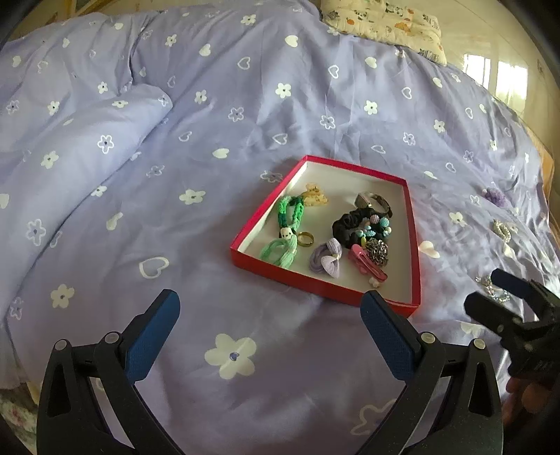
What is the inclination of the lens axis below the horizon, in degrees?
42

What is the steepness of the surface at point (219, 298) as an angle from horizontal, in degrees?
0

